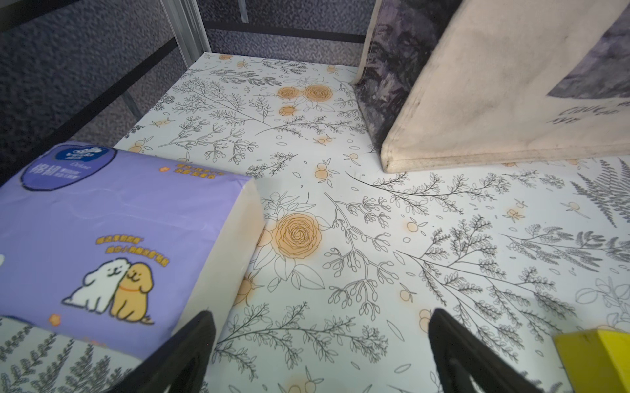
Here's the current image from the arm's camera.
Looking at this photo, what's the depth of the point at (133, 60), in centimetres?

About 29.2 cm.

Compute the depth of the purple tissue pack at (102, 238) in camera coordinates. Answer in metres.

About 0.106 m.

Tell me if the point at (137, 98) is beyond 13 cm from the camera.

Yes.

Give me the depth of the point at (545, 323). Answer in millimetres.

About 148 mm.

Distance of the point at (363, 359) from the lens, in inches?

About 5.3 in.

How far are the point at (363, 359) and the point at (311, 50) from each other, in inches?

About 16.0 in.

